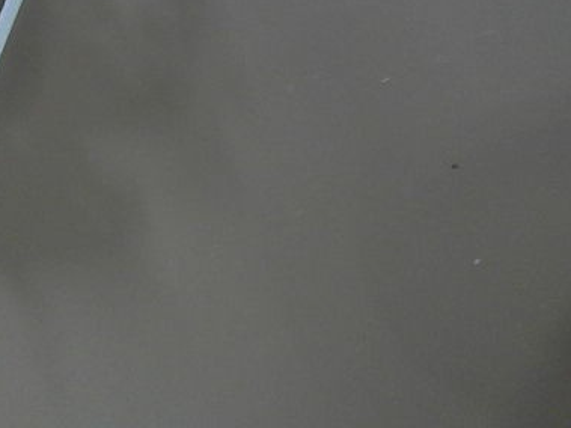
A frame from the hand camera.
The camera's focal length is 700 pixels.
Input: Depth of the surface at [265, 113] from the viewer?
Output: about 411mm
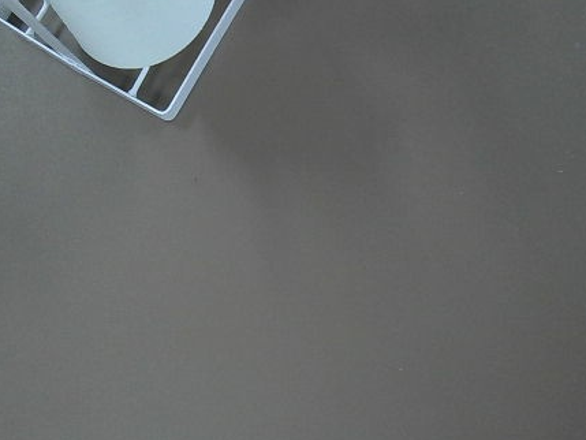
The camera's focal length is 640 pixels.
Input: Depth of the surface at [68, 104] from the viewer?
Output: about 388mm
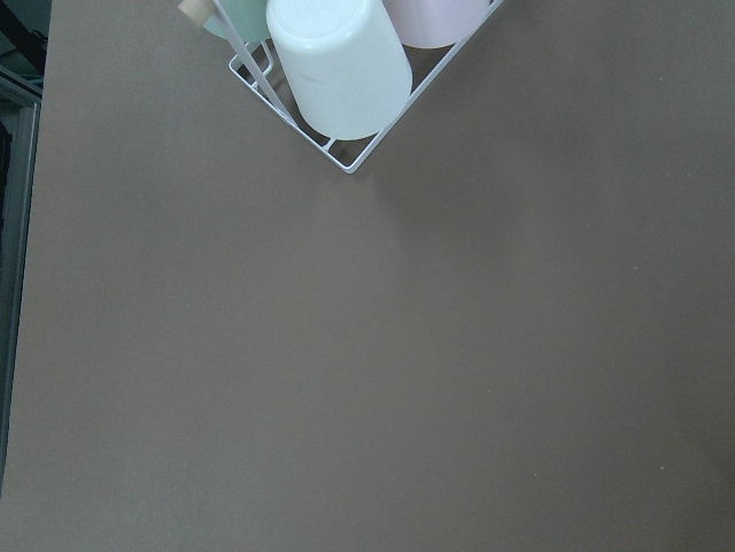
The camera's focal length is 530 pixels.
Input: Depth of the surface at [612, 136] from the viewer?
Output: about 402mm
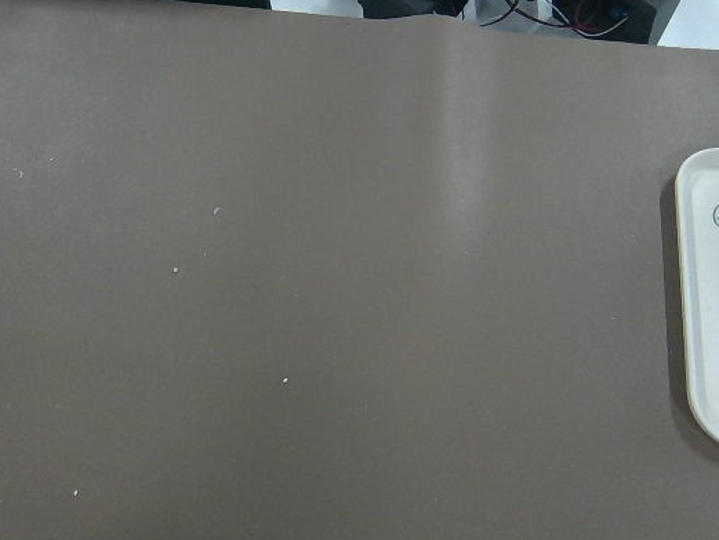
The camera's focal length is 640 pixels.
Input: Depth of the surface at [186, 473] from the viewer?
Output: about 413mm
